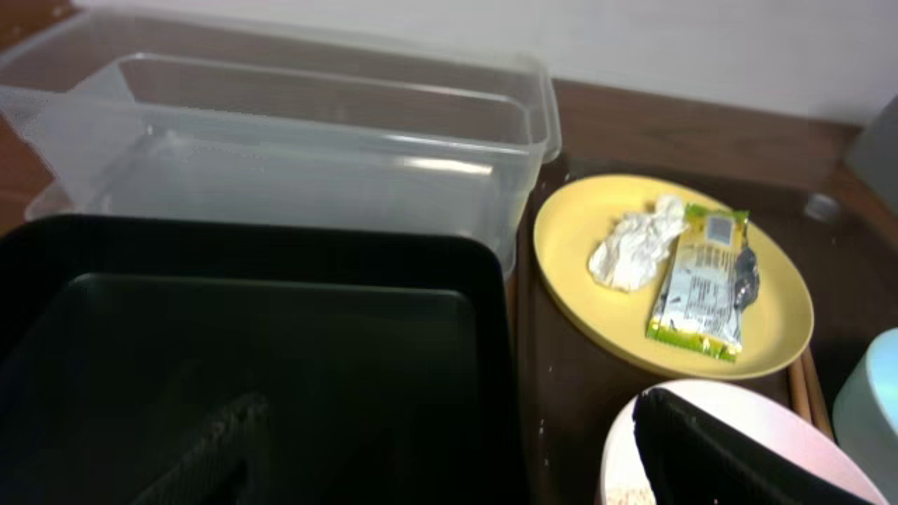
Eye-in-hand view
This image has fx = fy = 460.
quick depth q: does the light blue bowl seen at (865, 408) need to go farther from the cam or closer to the cam to get to the yellow plate seen at (581, 212)? -> farther
Along the horizontal axis, is the end effector right of the light blue bowl seen at (865, 408)? -> no
gripper needs to line up with the yellow plate seen at (581, 212) — move left or right? -> right
Moving the light blue bowl seen at (865, 408) toward the yellow plate seen at (581, 212): up or down, as seen in the picture? -> up
